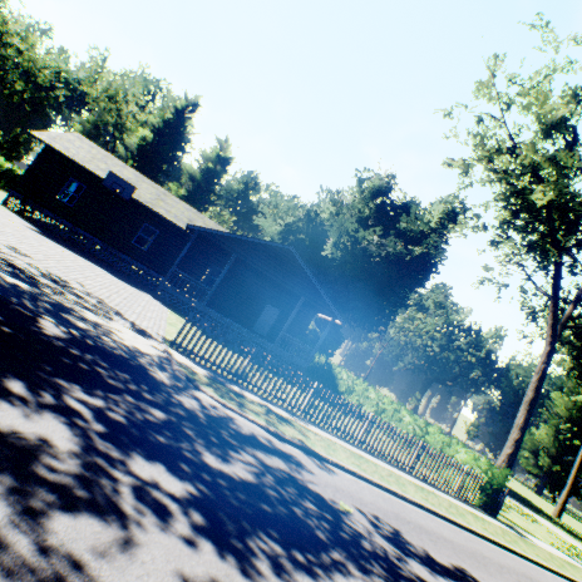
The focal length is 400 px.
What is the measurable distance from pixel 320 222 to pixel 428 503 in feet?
113

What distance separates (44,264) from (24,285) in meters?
5.08

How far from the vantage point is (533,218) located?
71.8ft

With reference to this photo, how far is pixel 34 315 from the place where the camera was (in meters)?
8.38

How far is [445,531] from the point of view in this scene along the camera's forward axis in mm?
10236

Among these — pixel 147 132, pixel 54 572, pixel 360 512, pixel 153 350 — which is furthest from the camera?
pixel 147 132

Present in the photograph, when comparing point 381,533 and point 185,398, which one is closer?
point 381,533

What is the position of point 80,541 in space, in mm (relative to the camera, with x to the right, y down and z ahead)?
(-1694, 2029, 3521)

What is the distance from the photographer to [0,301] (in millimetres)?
8062

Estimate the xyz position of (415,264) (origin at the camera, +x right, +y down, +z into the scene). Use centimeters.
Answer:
(1215, -267, 3787)

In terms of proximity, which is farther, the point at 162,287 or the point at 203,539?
the point at 162,287

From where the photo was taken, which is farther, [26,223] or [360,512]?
[26,223]

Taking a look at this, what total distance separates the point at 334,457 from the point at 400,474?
425 cm

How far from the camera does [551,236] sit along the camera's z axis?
65.5 ft

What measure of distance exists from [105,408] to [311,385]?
8.52 metres

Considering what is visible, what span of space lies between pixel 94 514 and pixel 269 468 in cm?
402

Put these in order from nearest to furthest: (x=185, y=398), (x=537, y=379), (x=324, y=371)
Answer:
(x=185, y=398)
(x=537, y=379)
(x=324, y=371)

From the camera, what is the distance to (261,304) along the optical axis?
29.7 m

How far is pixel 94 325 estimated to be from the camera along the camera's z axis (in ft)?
33.1

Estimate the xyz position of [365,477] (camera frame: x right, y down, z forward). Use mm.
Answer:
(1981, 4829, 10568)

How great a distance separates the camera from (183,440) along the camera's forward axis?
6.56 metres

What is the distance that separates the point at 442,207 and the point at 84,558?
4059cm

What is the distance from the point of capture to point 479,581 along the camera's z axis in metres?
7.95
